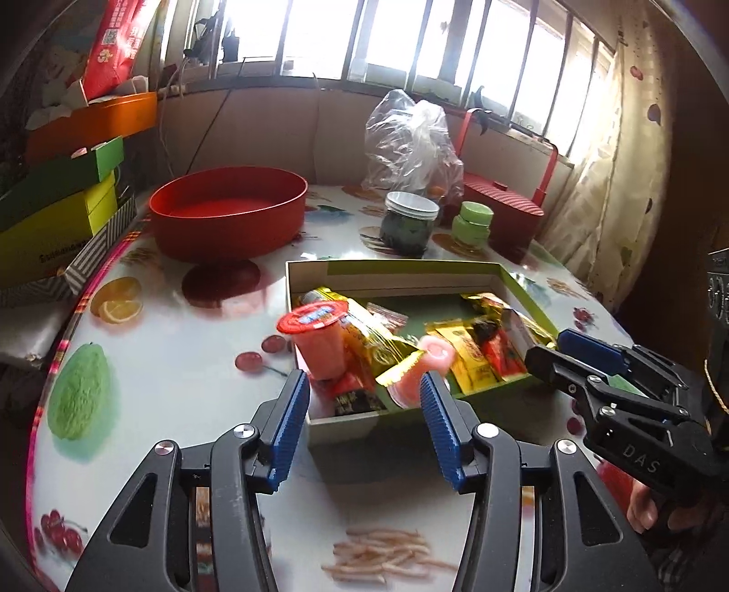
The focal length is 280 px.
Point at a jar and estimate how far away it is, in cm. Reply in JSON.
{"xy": [406, 229], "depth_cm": 34.7}
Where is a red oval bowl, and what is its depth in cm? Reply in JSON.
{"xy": [196, 210], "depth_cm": 35.0}
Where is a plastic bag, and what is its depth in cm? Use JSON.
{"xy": [408, 149], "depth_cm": 38.4}
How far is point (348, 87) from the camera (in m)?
0.446
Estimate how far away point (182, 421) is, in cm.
14.6
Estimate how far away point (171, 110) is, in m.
0.368
